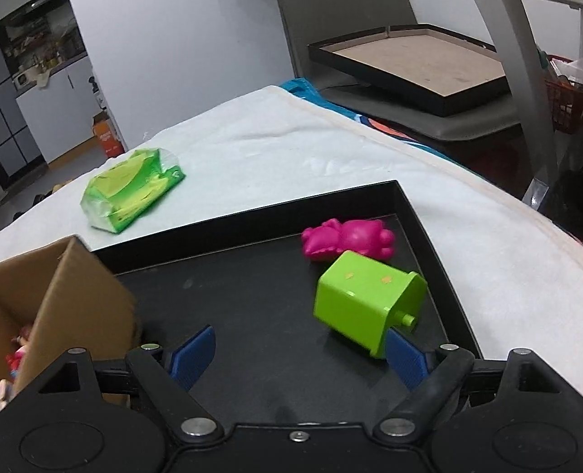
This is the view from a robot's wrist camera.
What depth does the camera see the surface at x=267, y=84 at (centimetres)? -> Around 152.3 centimetres.
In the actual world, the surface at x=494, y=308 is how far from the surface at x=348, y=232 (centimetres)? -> It's about 11.3 centimetres.
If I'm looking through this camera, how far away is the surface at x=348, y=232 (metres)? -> That's 0.229 metres.
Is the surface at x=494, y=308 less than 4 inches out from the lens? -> No.
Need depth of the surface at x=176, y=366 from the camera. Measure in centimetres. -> The depth is 9.0 centimetres.
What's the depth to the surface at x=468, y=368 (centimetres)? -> Roughly 7.6 centimetres.
